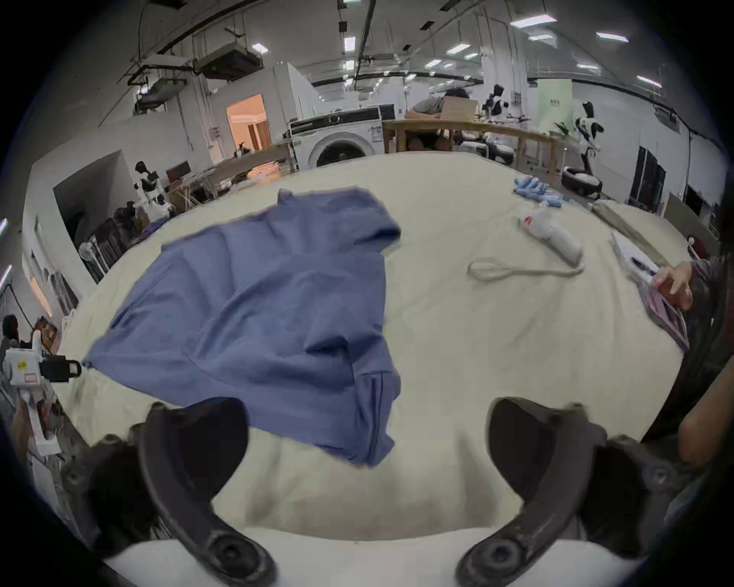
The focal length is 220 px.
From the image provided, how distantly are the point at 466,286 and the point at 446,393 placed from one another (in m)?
0.115

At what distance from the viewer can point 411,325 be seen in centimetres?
18.2

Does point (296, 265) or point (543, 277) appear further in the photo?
point (296, 265)

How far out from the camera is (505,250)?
24.2cm

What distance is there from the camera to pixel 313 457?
11.4 cm

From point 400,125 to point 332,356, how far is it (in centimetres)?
149.9

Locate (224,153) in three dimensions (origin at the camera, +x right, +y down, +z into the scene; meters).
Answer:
(-4.042, -3.978, 4.456)

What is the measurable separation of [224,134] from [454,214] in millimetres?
7072

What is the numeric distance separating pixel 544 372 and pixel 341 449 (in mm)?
161

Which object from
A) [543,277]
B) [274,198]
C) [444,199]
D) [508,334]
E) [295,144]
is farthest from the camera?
[295,144]

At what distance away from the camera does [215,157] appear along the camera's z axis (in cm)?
413.5

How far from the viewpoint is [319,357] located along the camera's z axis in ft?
0.606

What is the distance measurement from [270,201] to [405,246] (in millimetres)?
492

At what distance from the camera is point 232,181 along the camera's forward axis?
2936mm

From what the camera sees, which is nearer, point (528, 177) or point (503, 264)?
point (503, 264)

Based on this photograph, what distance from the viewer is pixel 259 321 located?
0.223 meters

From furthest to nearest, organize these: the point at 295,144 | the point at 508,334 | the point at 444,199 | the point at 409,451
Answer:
the point at 295,144 → the point at 444,199 → the point at 508,334 → the point at 409,451

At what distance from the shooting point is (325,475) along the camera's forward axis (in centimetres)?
10.4

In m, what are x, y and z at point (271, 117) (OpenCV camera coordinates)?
(-2.555, -4.699, 4.178)

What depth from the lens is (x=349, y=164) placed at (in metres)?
0.808

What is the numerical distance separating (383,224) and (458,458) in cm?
26.0

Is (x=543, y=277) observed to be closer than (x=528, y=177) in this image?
Yes

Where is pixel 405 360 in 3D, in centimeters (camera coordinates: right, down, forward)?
(2.9, 5.1, 15.9)
